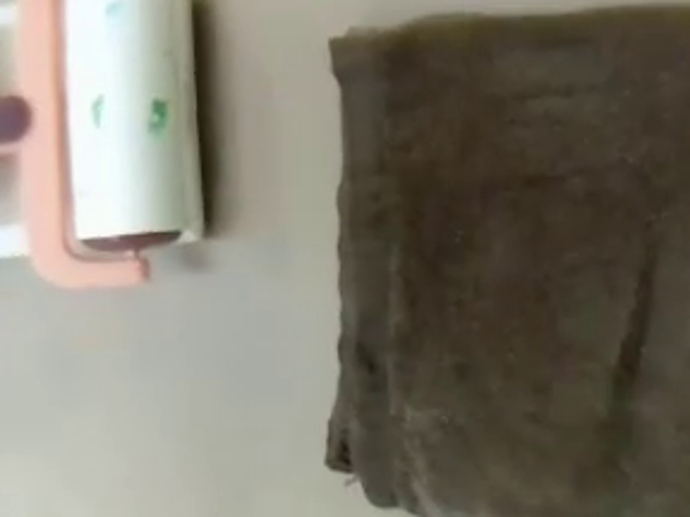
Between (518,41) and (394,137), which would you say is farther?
(394,137)

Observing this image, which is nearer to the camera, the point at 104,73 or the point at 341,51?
the point at 341,51

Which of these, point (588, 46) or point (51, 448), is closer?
point (588, 46)

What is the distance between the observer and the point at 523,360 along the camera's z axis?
246mm

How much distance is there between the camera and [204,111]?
354mm

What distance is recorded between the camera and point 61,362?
455 millimetres

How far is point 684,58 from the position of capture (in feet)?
0.688

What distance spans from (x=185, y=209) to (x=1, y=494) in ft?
1.016

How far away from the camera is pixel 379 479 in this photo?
0.938ft

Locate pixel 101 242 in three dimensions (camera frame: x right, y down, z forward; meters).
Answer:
(-0.091, -0.007, 0.321)

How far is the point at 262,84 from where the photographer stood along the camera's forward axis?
0.329 metres

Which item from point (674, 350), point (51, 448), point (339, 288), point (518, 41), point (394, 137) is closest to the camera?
point (674, 350)

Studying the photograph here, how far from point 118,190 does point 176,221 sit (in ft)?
0.085

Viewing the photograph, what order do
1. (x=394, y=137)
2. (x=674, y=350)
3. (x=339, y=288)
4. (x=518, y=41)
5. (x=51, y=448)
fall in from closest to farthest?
(x=674, y=350), (x=518, y=41), (x=394, y=137), (x=339, y=288), (x=51, y=448)

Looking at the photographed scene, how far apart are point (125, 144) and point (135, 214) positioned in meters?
0.026

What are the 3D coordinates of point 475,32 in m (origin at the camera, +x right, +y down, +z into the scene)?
(0.038, -0.068, 0.252)

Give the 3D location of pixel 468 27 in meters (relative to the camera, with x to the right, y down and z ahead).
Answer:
(0.036, -0.070, 0.254)

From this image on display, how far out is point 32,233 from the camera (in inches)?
12.91

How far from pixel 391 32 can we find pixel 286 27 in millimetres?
62

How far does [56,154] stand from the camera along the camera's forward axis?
0.322 metres

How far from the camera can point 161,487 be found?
39.7 cm

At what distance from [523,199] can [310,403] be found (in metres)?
0.123
